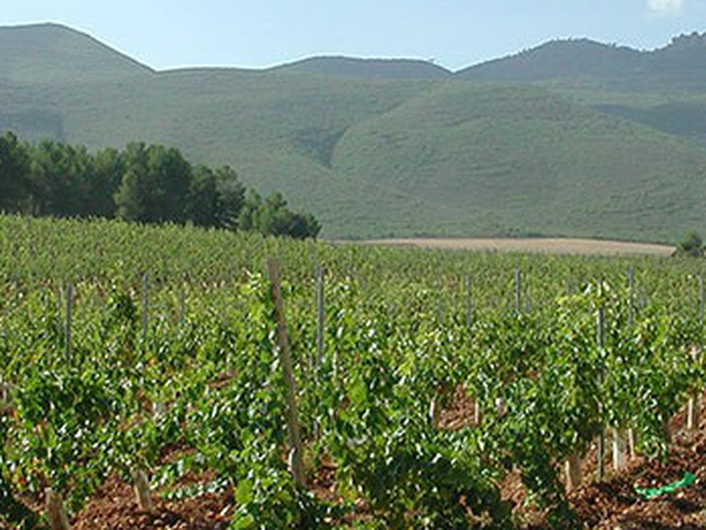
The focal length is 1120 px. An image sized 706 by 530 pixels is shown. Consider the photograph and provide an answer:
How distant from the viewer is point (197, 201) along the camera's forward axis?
68078 millimetres

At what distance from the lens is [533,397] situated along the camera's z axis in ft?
25.9

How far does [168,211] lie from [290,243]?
23.4 meters

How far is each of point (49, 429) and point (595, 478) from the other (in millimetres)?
4347

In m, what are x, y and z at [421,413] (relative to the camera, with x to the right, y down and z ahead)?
(0.43, 0.92, 6.98)

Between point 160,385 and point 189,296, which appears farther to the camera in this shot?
point 189,296

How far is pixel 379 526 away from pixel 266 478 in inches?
40.9

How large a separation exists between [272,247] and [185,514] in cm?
3151

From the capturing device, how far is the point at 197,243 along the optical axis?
40367mm

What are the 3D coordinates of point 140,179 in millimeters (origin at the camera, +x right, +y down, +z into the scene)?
(-12215, -4964, 65166)

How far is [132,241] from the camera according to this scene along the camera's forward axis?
39.2 m

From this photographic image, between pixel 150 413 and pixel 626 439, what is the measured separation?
16.3 ft

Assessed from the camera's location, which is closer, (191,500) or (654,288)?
(191,500)

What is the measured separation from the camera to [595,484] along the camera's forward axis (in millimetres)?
8867

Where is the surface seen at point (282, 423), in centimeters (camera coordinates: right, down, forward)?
(-34, 78, 555)

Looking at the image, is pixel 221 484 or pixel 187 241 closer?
pixel 221 484

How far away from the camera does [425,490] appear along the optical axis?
567 centimetres

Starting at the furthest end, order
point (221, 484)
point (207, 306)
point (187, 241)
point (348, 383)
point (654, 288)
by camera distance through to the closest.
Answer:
point (187, 241), point (654, 288), point (207, 306), point (348, 383), point (221, 484)

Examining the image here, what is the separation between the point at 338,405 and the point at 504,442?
161cm

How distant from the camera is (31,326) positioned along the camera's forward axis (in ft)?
44.2

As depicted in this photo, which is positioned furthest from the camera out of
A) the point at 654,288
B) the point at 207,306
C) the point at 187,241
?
the point at 187,241

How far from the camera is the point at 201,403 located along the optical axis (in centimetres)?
674

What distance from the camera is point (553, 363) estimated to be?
8.96m
